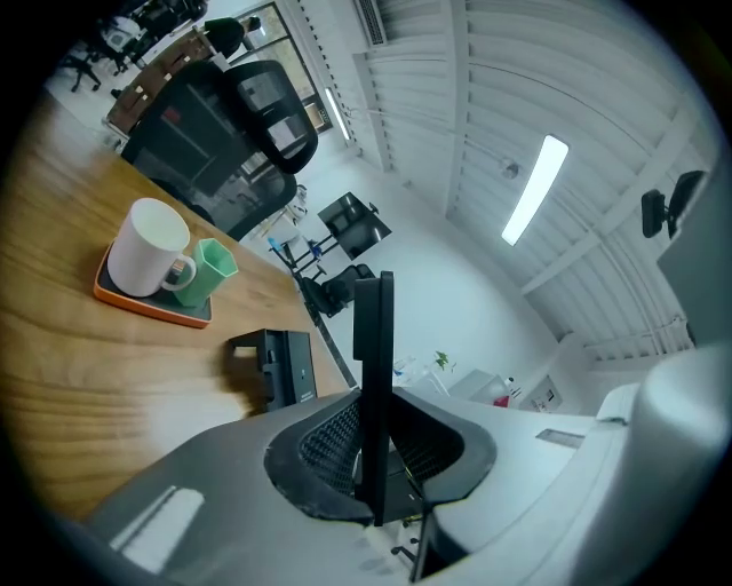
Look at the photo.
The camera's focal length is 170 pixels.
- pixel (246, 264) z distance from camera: 432 mm.
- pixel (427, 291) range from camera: 2116 mm.
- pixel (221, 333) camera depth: 236 mm.
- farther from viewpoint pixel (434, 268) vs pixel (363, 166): Pixel (363, 166).
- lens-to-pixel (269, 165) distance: 386 mm.
